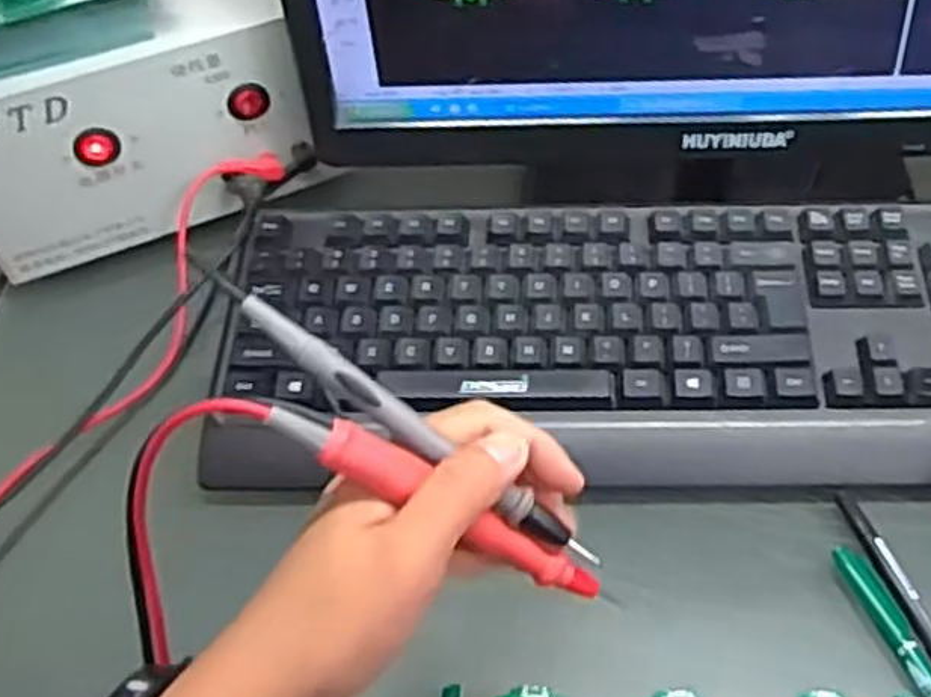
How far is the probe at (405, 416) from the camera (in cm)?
31.9
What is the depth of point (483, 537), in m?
0.311
